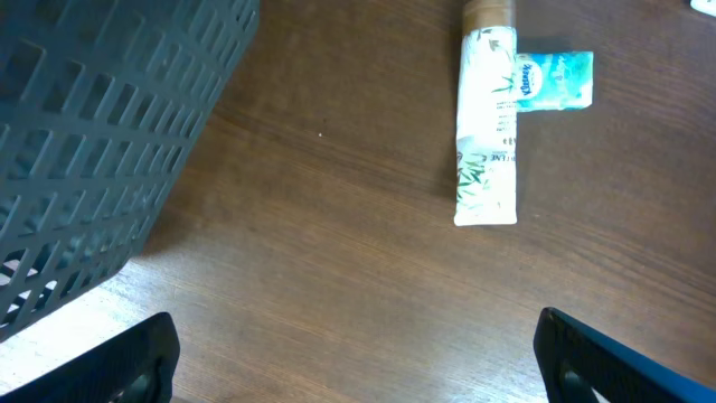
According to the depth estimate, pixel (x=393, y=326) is 39 centimetres from the camera.
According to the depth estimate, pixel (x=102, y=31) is 18 centimetres from the camera.
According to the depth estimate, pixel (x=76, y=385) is 7 centimetres from the camera.
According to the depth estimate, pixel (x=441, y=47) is 37 centimetres from the camera.
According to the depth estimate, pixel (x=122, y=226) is 31 centimetres from the camera.
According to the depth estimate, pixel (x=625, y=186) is 38 centimetres from the camera.
